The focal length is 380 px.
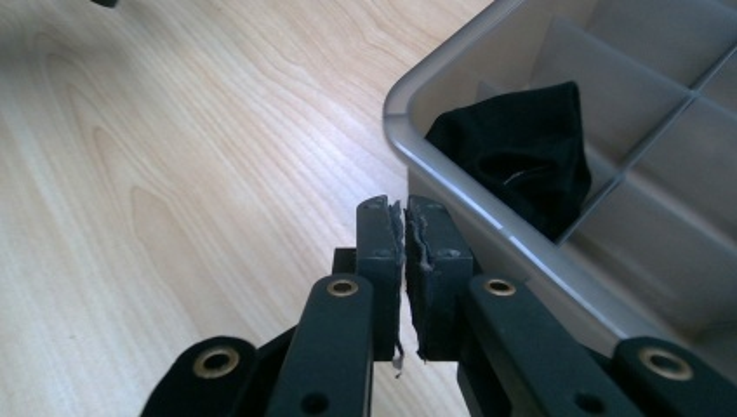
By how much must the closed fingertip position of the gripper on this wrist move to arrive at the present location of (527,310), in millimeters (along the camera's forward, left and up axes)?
(-48, -19, -9)

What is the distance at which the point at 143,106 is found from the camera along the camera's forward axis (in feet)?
0.822

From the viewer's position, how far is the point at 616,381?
0.186ft

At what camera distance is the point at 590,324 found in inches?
4.00

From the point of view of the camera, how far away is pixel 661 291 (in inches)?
7.20

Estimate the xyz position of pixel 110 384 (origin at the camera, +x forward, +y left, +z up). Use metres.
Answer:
(0.182, 0.125, -0.086)

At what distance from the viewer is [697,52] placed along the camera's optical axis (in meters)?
0.213

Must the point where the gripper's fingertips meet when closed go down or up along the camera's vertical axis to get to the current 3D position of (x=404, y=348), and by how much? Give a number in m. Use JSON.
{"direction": "down", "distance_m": 0.058}

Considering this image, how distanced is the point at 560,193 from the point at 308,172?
5.24 inches

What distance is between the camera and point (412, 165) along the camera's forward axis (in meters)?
0.129

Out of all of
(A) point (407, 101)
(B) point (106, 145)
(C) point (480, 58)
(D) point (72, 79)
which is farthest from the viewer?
(D) point (72, 79)

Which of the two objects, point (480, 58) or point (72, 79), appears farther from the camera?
point (72, 79)

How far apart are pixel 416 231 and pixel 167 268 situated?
16.9 centimetres

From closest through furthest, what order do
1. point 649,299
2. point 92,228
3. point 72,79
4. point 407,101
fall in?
point 407,101, point 649,299, point 92,228, point 72,79

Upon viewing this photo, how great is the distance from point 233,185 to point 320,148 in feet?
0.182

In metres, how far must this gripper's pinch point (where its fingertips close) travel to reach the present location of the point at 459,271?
0.038

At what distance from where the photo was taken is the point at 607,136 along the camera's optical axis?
21.5 centimetres

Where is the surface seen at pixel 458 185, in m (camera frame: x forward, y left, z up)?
(0.123, -0.030, 0.008)

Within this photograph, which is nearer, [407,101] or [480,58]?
[407,101]

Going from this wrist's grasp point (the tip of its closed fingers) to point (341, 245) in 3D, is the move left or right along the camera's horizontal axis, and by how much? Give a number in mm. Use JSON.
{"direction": "left", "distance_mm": 23}

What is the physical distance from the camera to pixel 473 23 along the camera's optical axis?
0.495 ft

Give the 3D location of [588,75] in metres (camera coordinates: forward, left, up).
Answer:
(0.202, -0.120, 0.072)

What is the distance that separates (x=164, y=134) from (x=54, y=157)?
0.072 meters

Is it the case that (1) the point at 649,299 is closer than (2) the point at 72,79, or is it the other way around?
(1) the point at 649,299

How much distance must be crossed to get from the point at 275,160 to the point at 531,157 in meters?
0.143

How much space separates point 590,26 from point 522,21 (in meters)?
0.114

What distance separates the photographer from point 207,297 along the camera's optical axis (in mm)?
196
